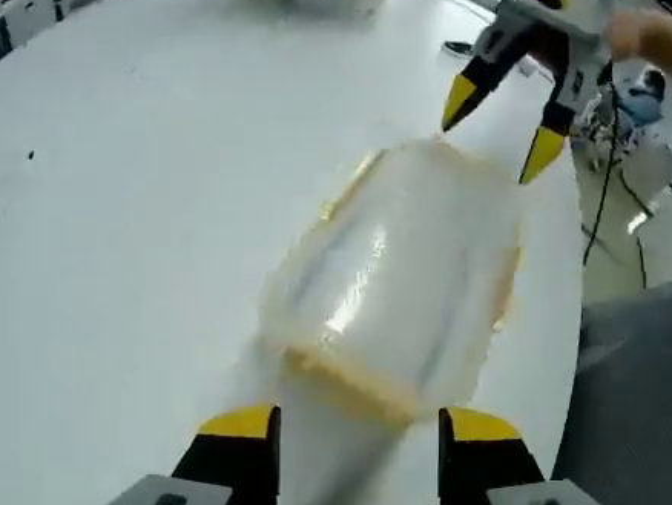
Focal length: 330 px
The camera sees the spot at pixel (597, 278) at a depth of 156.7 cm.
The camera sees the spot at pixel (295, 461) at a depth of 16.2 cm.
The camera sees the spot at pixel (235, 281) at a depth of 21.5 cm.
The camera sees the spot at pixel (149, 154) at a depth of 25.6 cm.
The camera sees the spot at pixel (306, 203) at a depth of 26.2 cm.
